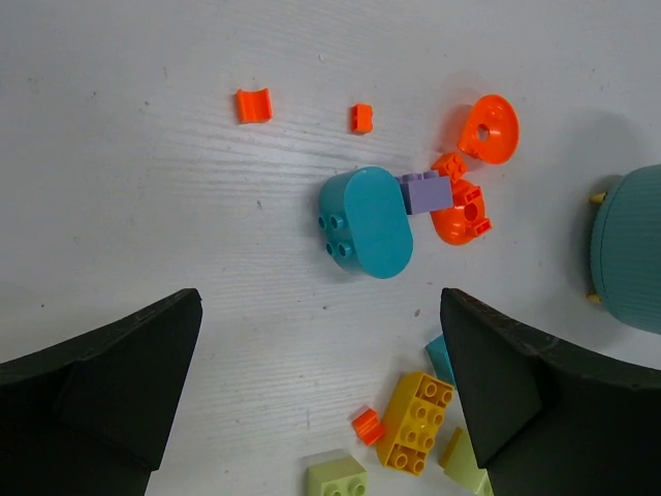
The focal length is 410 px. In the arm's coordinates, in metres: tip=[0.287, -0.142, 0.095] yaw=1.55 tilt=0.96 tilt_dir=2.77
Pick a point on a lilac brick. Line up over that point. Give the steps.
Lilac brick: pixel (428, 190)
Spot straight below the gripper: (256, 281)
Gap right in the image ≈ 0.095 m
Gap up in the image ≈ 0.052 m
Image right, in the arm's axes = (cos(yaw), sin(yaw)) = (cos(1.55), sin(1.55)) = (0.021, 1.000)
Image up, in the arm's axes = (-sin(yaw), cos(yaw)) = (-1.000, 0.021)
Move = gap right × image right + gap up × image up = 0.095 × (0.021, 1.000) + 0.052 × (-1.000, 0.021) = (-0.050, 0.096) m
Goal = tip + move = (0.287, -0.142) + (-0.050, 0.096) = (0.237, -0.046) m
Distance to move = √((-0.050)² + 0.096²) = 0.108 m
Lined up already (within 0.02 m)? 0.108 ≥ 0.02, so no
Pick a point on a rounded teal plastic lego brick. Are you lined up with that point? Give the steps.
Rounded teal plastic lego brick: pixel (364, 221)
Spot straight below the gripper: (256, 281)
Gap right in the image ≈ 0.050 m
Gap up in the image ≈ 0.033 m
Image right, in the arm's axes = (cos(yaw), sin(yaw)) = (cos(1.55), sin(1.55)) = (0.021, 1.000)
Image up, in the arm's axes = (-sin(yaw), cos(yaw)) = (-1.000, 0.021)
Move = gap right × image right + gap up × image up = 0.050 × (0.021, 1.000) + 0.033 × (-1.000, 0.021) = (-0.032, 0.051) m
Goal = tip + move = (0.287, -0.142) + (-0.032, 0.051) = (0.255, -0.091) m
Distance to move = √((-0.032)² + 0.051²) = 0.060 m
Lined up (within 0.02 m)? 0.060 ≥ 0.02, so no
